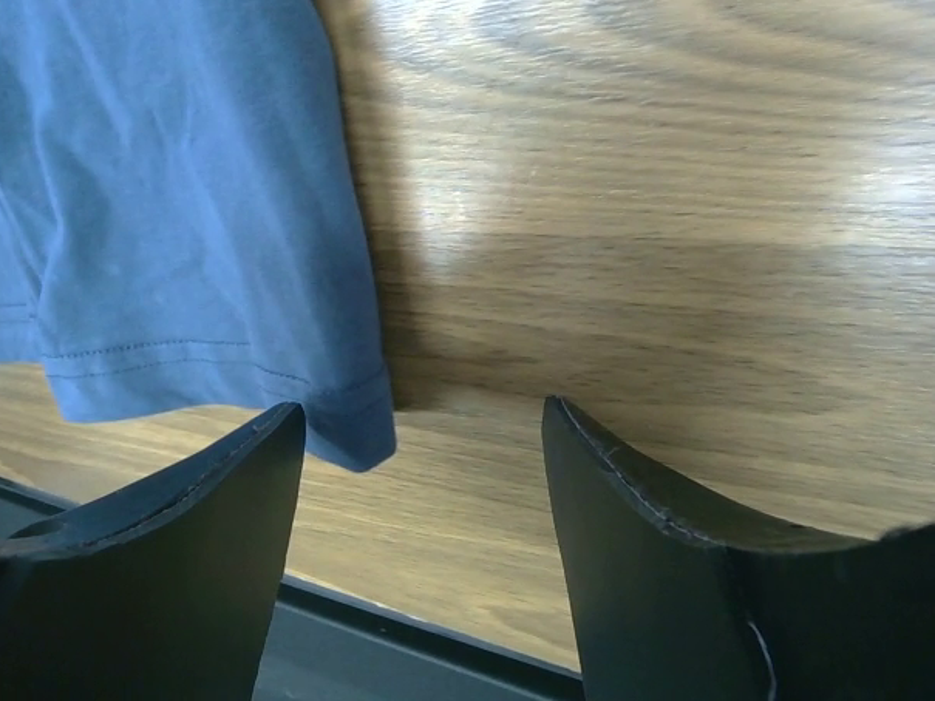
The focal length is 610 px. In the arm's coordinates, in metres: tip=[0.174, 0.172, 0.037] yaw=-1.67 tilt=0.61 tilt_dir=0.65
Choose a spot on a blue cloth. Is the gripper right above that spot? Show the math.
Blue cloth: at (156, 237)
Going straight down, the gripper lands at: (447, 386)
Gap right in the picture: about -0.087 m
Gap up in the picture: about 0.034 m
Picture right, in the arm's axes = (cos(yaw), sin(yaw)) = (cos(-1.67), sin(-1.67)) = (-0.099, -0.995)
Picture up, in the arm's axes = (-sin(yaw), cos(yaw)) = (0.995, -0.099)
Move = gap right * picture right + gap up * picture up = -0.087 * (-0.099, -0.995) + 0.034 * (0.995, -0.099) = (0.042, 0.083) m
Target = tip + move = (0.174, 0.172) + (0.042, 0.083) = (0.216, 0.255) m
Length of the move = sqrt(0.042^2 + 0.083^2) = 0.093 m
Lined up (within 0.02 m)? 0.093 >= 0.02, so no
